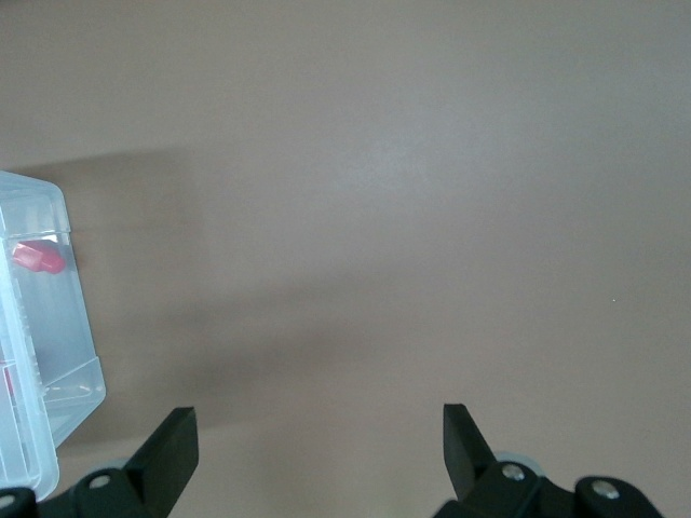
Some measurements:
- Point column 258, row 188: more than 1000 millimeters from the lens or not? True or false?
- False.
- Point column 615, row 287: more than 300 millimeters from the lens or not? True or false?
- True.
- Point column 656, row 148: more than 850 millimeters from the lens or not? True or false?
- False.
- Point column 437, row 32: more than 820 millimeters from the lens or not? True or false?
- False.
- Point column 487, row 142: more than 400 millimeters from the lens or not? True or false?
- True.
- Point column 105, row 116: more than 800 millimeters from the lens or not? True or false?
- False.
